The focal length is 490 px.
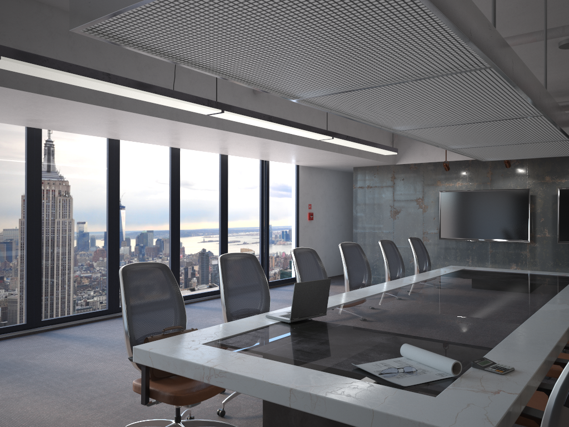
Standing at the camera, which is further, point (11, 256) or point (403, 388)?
point (11, 256)

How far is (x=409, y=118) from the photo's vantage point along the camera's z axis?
4.19m

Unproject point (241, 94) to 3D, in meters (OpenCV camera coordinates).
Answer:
(-0.56, -1.56, 6.44)

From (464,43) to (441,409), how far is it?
1.65m

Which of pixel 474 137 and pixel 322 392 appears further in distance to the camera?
pixel 474 137

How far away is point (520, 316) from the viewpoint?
3617mm

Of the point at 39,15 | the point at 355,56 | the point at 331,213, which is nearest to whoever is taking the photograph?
the point at 355,56

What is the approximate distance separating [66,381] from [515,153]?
594cm

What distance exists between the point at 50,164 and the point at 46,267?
133 centimetres

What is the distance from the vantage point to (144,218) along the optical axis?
24.9 ft

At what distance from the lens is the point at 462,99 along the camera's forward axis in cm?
350

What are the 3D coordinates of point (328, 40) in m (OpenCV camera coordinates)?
(0.21, -0.82, 2.33)

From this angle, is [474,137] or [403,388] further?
[474,137]

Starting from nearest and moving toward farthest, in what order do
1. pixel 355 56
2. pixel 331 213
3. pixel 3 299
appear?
pixel 355 56 < pixel 3 299 < pixel 331 213

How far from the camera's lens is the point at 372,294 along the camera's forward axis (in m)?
4.56

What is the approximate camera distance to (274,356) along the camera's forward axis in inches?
102

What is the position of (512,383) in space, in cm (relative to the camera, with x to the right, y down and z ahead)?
(100, 75, 217)

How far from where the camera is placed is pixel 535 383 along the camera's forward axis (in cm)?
231

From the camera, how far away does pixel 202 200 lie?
28.1ft

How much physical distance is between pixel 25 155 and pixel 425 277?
512 centimetres

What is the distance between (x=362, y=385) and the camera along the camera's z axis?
214 centimetres

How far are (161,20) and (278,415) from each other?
6.64 feet

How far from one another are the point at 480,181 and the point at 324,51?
7.67m
